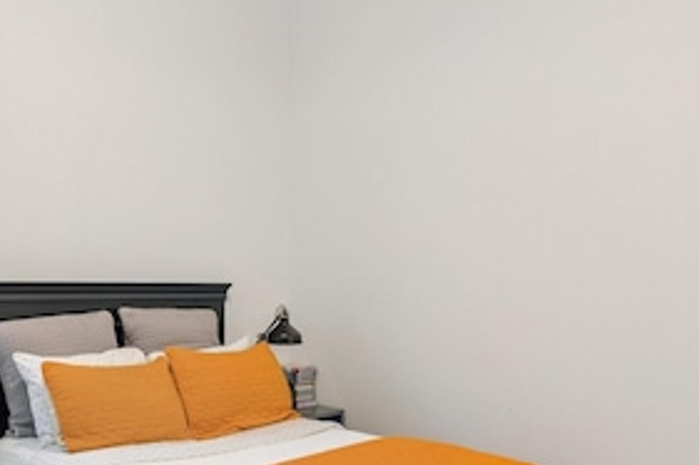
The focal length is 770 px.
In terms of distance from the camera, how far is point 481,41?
359cm

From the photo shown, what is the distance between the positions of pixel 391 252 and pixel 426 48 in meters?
0.97

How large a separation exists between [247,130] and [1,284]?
1.65m

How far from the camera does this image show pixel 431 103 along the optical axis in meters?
3.74

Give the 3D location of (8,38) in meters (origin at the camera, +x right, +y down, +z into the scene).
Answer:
(-1.43, -0.82, 3.07)

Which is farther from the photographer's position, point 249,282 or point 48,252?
point 249,282

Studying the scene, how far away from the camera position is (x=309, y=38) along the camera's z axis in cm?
427

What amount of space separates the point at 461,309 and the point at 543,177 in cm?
66

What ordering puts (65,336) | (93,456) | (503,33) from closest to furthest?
(93,456)
(65,336)
(503,33)

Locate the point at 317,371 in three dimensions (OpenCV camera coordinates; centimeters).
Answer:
(-19, 73, 405)

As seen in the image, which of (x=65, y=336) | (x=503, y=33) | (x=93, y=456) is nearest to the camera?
(x=93, y=456)

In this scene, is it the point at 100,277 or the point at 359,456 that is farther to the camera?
the point at 100,277

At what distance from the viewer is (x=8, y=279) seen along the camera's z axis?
301cm

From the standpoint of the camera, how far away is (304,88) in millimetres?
4280

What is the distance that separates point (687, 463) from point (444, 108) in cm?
174

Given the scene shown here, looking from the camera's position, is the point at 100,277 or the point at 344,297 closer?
the point at 100,277

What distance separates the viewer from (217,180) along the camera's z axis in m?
3.93

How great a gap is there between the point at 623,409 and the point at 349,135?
5.90 ft

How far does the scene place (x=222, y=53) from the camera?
3.99 meters

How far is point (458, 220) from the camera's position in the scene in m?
3.61

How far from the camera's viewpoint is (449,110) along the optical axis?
12.1 ft

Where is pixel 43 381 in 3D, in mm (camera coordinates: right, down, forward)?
(-1096, 537, 2593)

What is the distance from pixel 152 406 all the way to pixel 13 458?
542 millimetres
